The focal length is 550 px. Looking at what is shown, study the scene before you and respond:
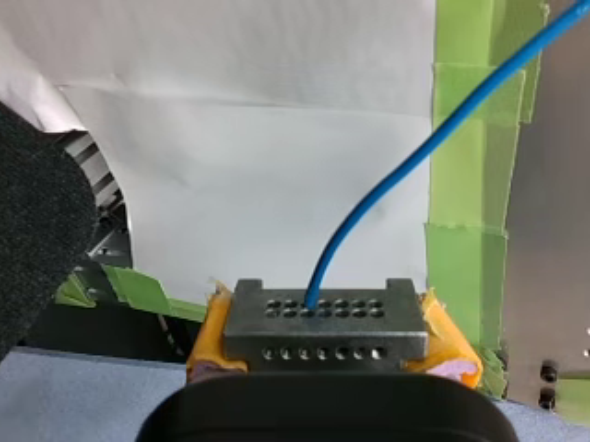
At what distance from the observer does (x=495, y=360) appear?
353mm

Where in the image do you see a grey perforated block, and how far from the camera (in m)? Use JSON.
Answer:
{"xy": [327, 319], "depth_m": 0.109}

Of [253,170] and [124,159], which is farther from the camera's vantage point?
[124,159]

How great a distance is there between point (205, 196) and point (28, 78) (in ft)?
0.504

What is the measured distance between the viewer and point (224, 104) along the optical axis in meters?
0.330

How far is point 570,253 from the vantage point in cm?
28.2

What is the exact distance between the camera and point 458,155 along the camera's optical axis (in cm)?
27.3

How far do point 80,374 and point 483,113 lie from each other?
406 millimetres

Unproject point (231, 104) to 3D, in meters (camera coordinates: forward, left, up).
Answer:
(0.327, 0.037, 0.068)

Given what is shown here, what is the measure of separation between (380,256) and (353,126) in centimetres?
9.1

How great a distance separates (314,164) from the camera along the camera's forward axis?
1.049 ft

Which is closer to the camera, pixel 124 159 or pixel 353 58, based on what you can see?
pixel 353 58

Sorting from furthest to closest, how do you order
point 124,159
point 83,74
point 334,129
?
1. point 124,159
2. point 83,74
3. point 334,129

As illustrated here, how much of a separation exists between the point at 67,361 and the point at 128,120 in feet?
0.750

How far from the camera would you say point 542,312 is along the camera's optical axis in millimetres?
315

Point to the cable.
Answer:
(408, 166)

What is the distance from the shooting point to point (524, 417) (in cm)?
38.3

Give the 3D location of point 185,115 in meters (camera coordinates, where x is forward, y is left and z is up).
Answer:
(0.355, 0.069, 0.067)

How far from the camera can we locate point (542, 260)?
0.292m
